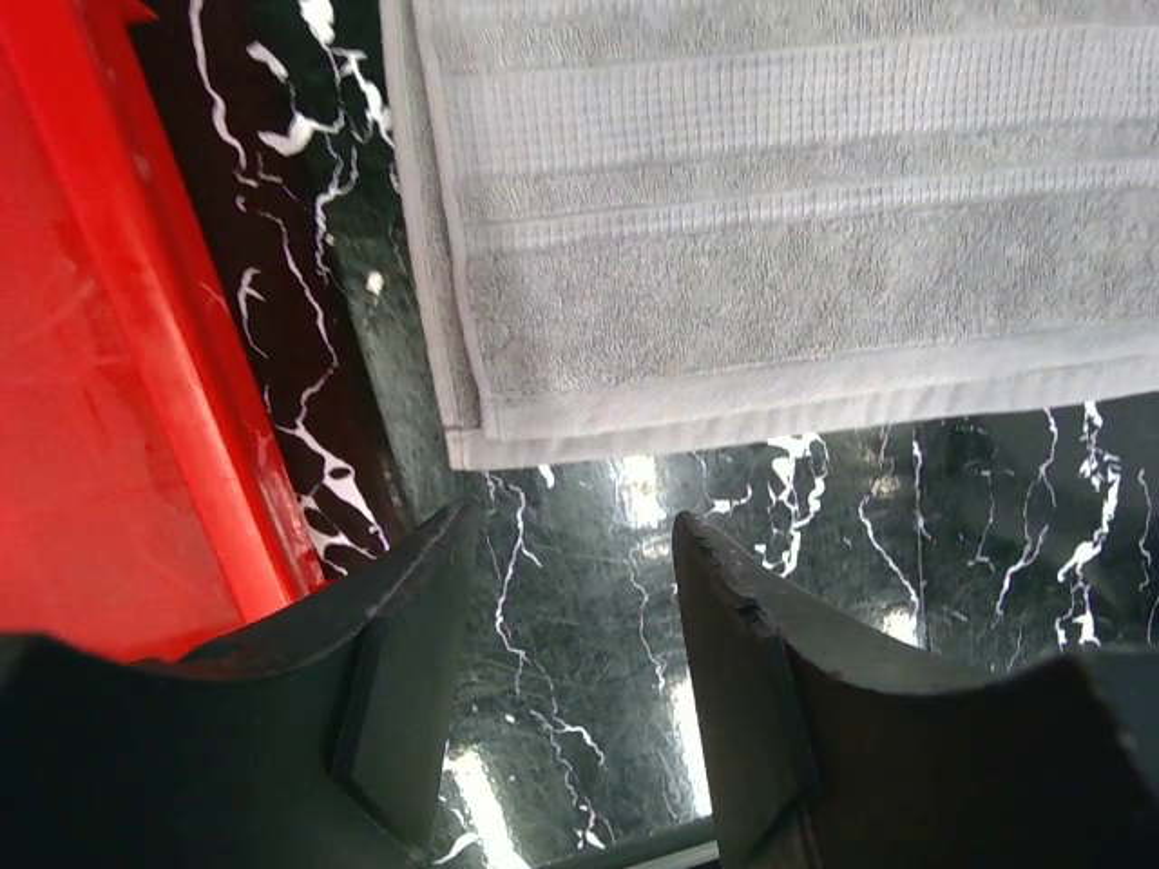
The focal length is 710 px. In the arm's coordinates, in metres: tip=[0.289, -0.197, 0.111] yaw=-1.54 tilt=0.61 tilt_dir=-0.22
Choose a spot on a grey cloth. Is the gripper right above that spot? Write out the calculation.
Grey cloth: at (707, 221)
Spot straight below the gripper: (528, 424)
Error right in the image ≈ 0.060 m
Error up in the image ≈ 0.066 m
Image right, in the arm's axes = (cos(yaw), sin(yaw)) = (cos(-1.54), sin(-1.54)) = (0.031, -1.000)
Image up, in the arm's axes = (-sin(yaw), cos(yaw)) = (1.000, 0.031)
Move = error right · image right + error up · image up = 0.060 · (0.031, -1.000) + 0.066 · (1.000, 0.031) = (0.068, -0.058) m
New position = tip + move = (0.289, -0.197) + (0.068, -0.058) = (0.357, -0.255) m
Distance to move = √(0.068² + (-0.058)²) = 0.089 m
Lined up (within 0.02 m)? 0.089 ≥ 0.02, so no
